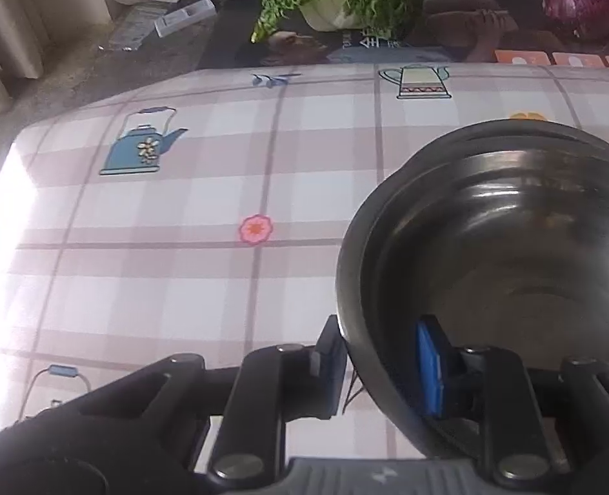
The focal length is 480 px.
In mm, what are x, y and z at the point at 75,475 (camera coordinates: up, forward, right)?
(-33, 59, -35)

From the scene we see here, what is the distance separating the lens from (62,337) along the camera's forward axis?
0.906 ft

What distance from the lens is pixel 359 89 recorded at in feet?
1.16

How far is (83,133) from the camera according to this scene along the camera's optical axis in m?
0.37

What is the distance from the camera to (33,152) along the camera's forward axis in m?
0.37

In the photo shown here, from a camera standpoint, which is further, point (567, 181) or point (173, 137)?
point (173, 137)

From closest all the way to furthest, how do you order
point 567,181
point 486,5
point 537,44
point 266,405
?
point 266,405 → point 567,181 → point 537,44 → point 486,5

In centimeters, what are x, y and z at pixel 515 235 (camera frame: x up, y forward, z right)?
(0.4, 18.4, 8.6)

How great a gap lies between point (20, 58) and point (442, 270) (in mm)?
1517

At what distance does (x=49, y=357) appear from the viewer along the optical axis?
0.886ft

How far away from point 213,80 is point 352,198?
0.19m

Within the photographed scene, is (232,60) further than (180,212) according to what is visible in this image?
Yes

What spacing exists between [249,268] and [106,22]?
1.48 meters

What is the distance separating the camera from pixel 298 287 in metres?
0.27

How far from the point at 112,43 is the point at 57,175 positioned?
46.43 inches

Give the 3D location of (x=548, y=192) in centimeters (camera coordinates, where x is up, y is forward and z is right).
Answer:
(2.2, 18.4, 10.2)

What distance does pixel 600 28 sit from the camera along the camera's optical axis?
386 millimetres

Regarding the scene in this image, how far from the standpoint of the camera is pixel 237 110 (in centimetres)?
35.6

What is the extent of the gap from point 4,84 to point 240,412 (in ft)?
5.38

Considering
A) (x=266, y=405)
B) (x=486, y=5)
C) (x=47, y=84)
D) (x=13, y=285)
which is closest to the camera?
(x=266, y=405)

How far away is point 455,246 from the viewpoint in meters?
0.18

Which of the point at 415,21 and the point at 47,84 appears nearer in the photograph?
the point at 415,21

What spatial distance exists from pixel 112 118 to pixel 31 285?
15.8 cm
